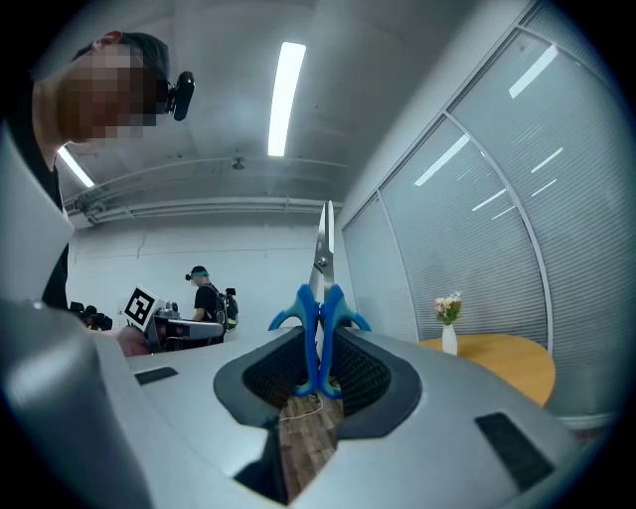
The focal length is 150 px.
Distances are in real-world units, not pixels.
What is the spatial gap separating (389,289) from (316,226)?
1808 millimetres

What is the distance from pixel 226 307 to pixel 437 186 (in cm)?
258.2

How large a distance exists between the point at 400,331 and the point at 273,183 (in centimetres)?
308.1

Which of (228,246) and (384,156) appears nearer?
(384,156)

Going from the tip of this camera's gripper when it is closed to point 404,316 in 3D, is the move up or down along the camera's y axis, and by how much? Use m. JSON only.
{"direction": "down", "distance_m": 0.602}

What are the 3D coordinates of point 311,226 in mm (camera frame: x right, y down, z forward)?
(-139, -551, 2874)

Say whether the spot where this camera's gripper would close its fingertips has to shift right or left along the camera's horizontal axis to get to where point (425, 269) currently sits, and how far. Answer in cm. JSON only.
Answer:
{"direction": "right", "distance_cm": 97.0}

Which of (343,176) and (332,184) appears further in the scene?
(332,184)

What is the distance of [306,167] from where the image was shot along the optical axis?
8.292 ft

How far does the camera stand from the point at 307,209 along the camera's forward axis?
2.498 meters

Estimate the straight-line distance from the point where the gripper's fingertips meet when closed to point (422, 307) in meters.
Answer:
1.534

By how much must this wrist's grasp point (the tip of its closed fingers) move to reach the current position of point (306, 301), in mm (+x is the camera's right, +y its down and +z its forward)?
(-2, -18, 1)

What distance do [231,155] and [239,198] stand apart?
0.907 metres

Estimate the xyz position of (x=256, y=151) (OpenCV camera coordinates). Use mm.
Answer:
(-1042, -1739, 2146)

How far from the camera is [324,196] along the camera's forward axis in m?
2.873

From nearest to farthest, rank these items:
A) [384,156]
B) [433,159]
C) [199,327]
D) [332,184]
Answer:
1. [199,327]
2. [433,159]
3. [384,156]
4. [332,184]

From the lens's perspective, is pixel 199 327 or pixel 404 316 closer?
pixel 199 327

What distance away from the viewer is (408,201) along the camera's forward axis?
4.329ft

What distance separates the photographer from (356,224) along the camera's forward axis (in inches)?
89.06

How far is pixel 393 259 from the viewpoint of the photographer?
1578mm

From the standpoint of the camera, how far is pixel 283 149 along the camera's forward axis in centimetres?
151.9

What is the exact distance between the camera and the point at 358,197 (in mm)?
2136

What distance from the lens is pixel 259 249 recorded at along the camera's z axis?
2471 mm

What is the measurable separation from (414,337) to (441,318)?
877 mm

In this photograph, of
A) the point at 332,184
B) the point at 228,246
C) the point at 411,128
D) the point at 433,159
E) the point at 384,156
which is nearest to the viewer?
the point at 433,159

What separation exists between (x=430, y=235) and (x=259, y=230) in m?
2.512

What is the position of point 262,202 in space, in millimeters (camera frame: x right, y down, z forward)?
(-867, -814, 2192)
